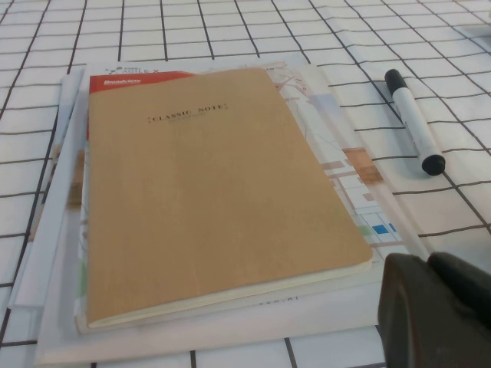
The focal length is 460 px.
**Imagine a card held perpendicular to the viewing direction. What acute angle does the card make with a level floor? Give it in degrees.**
50

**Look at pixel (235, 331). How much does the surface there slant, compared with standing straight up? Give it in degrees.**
78

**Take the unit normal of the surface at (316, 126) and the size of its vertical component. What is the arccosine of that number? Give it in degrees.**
4

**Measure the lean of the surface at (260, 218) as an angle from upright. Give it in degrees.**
87

